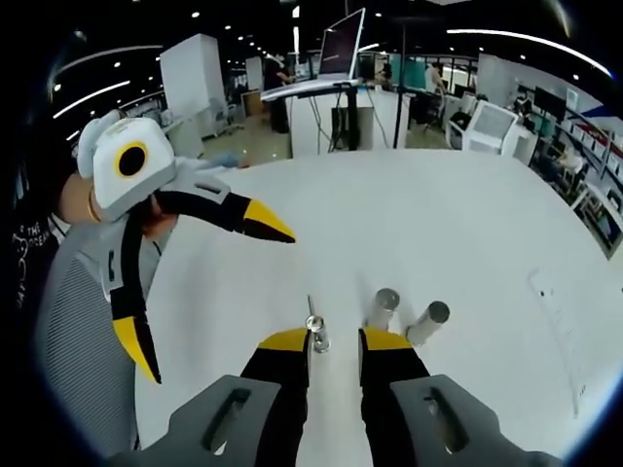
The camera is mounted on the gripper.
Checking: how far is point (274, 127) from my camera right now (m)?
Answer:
Around 2.993 m.
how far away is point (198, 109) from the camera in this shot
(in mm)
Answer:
Around 2494 mm.
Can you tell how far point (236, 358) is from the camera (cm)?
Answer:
Around 17.1 cm.
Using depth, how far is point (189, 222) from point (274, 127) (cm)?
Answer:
Around 324.4 cm.
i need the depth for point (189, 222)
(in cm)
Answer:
Around 33.2 cm.
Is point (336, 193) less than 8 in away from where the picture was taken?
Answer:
No.
